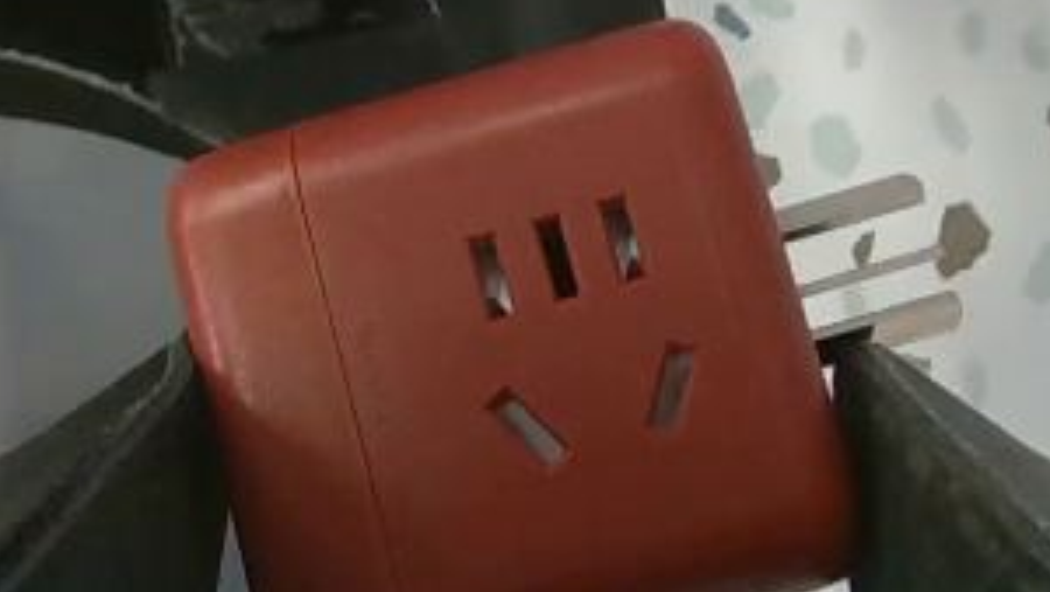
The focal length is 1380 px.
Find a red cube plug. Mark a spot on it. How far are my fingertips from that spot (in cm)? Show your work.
Where the fingertips would meet: pixel (539, 373), depth ~ 14.9 cm
Red cube plug: pixel (505, 345), depth ~ 12.7 cm
Forward = object depth - fingertip depth = 12.7 - 14.9 = -2.2 cm
Right of the fingertips ~ -0.3 cm
Down from the fingertips ~ -0.5 cm
Distance = sqrt(forward**2 + right**2 + down**2) = sqrt((-2.2)**2 + (-0.3)**2 + (-0.5)**2) = 2.3 cm
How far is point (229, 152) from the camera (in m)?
0.135
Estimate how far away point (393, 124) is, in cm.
13.2
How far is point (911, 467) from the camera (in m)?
0.116
